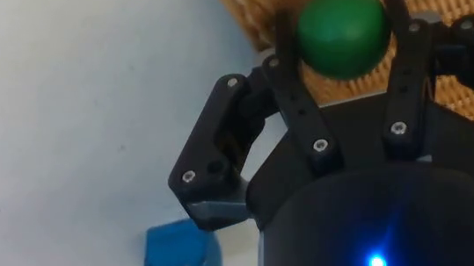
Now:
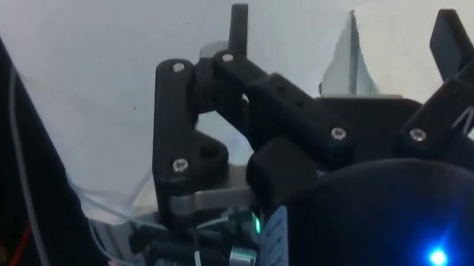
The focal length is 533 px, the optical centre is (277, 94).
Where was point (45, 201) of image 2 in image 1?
out of view
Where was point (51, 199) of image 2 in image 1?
out of view
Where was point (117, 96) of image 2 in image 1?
out of view
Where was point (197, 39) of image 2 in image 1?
out of view
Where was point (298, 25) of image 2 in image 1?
out of view
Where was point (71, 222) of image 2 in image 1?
out of view
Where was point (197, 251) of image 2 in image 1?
out of view
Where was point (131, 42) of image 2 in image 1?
out of view
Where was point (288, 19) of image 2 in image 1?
out of view
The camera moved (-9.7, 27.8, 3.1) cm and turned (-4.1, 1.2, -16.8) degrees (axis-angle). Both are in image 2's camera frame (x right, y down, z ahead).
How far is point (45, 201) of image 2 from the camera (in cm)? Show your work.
Match in image 1: out of view, so can't triangulate
Estimated depth: about 103.2 cm
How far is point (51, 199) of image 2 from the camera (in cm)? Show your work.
Match in image 1: out of view, so can't triangulate
Estimated depth: about 103.3 cm
